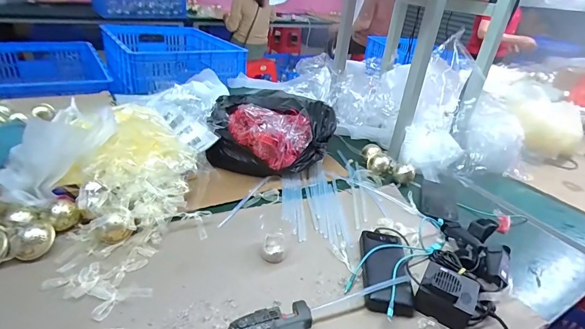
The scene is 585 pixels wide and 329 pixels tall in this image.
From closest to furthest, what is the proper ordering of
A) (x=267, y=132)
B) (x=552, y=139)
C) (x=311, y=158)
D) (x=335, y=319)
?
(x=335, y=319) → (x=267, y=132) → (x=311, y=158) → (x=552, y=139)

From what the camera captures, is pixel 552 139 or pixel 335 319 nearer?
pixel 335 319

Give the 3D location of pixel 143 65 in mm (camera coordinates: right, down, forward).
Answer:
(-601, -398, 1369)

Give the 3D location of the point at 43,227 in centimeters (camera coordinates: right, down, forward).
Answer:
(-39.0, 9.9, 53.2)

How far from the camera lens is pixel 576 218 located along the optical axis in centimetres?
80.4

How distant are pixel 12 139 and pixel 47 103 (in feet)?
1.557

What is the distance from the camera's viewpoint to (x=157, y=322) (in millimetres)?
459

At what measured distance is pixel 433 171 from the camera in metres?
0.896

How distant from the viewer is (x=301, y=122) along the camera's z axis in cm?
84.0

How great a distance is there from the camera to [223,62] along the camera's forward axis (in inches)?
58.53

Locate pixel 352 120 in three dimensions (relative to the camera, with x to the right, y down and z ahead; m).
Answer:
(0.191, -0.143, 1.093)

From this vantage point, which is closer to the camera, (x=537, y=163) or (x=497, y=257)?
(x=497, y=257)

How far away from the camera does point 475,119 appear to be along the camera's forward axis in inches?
38.72

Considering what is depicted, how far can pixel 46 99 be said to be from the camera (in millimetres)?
985

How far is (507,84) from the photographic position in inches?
80.63

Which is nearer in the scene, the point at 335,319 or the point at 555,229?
the point at 335,319

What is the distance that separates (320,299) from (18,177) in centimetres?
56.2

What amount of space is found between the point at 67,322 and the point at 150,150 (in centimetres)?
33.9

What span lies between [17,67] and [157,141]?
178.2 cm

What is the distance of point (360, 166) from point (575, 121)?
0.716 meters

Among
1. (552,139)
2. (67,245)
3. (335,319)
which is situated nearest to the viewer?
(335,319)

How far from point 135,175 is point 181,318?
0.297 metres

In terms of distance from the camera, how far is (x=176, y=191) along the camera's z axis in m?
0.658
